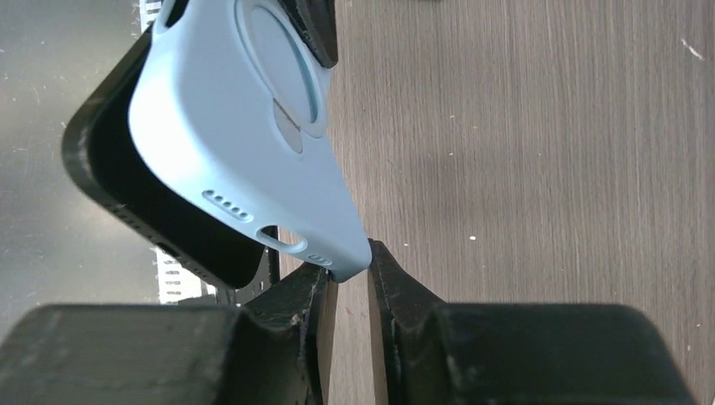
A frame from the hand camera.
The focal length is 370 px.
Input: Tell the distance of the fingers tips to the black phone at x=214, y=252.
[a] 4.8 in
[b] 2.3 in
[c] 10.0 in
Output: b
